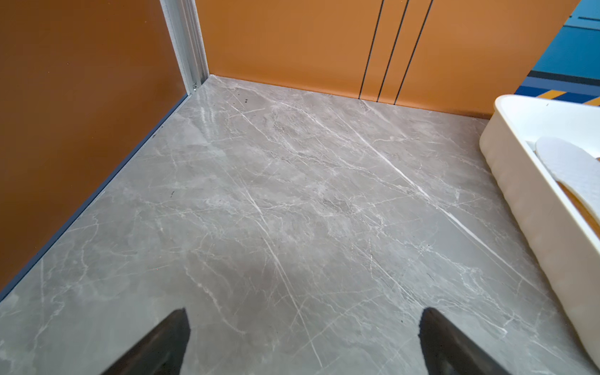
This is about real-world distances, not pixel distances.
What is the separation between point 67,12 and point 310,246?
0.336 metres

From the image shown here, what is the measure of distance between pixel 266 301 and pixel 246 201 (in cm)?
11.2

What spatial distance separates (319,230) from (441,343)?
18.7 centimetres

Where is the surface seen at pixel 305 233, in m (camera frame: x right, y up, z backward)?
(0.006, -0.047, -0.265)

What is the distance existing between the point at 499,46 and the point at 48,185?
2.062ft

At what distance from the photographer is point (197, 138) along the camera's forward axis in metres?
0.357

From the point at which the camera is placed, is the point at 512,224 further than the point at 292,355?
Yes

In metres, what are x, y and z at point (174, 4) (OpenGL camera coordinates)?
(-0.213, 0.292, -0.414)

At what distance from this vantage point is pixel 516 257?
0.847 ft

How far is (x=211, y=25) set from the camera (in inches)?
17.74

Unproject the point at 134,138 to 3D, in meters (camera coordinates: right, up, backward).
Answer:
(-0.233, 0.065, -0.345)

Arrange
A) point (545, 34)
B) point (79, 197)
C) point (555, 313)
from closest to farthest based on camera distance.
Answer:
1. point (555, 313)
2. point (79, 197)
3. point (545, 34)

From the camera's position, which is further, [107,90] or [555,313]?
[107,90]

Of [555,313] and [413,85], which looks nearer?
[555,313]

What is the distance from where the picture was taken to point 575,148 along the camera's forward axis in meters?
0.315

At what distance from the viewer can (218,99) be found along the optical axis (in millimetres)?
427

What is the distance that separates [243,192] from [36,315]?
7.74 inches

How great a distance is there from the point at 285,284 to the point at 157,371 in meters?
0.158

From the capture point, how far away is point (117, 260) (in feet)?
0.767

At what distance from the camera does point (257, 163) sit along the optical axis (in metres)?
0.331

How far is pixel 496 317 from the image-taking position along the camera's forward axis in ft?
0.714

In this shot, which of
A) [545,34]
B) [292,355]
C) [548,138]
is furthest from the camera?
[545,34]

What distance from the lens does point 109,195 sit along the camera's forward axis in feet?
0.929
